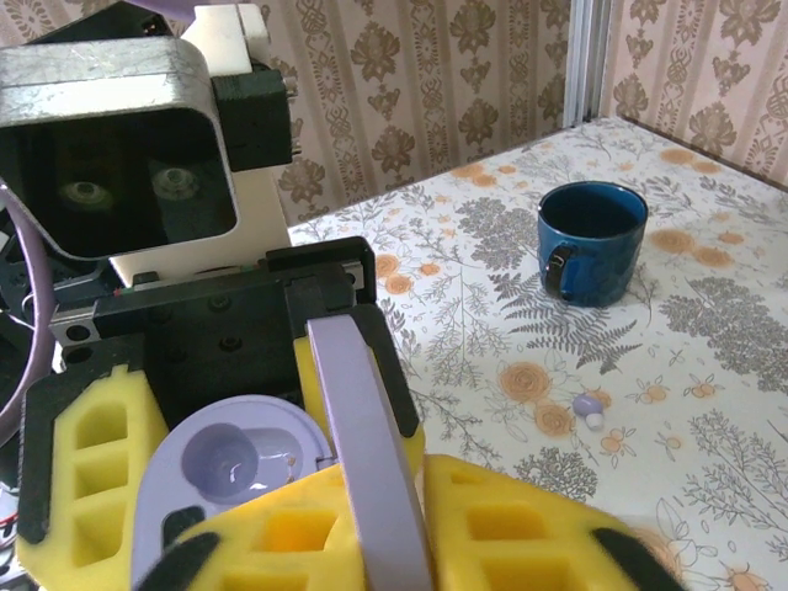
Which direction should the blue mug at <591, 240> be nudged, right or left, to bring it sideways toward the lid at <371, 445> in the picture?
Answer:
left
Assuming the lens faces south, is the lid at <371, 445> east or west of the blue mug at <591, 240>?
Answer:
east
If depth keying removed only the more distant of the lid at <371, 445> and the blue mug at <591, 240>, would the blue mug at <591, 240> stay in the picture?
Answer:
no
